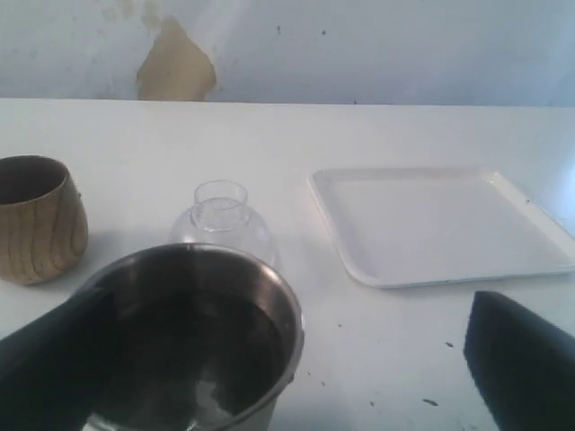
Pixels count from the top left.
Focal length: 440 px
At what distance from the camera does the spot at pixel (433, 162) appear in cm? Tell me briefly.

Estimated at 56.4 cm.

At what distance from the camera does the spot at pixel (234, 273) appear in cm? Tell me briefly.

Estimated at 20.3 cm.

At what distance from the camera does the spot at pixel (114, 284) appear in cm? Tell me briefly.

Estimated at 18.3 cm.

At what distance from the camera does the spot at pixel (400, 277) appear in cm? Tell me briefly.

Estimated at 36.9 cm.

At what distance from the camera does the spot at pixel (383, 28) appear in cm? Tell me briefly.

Estimated at 66.7 cm.

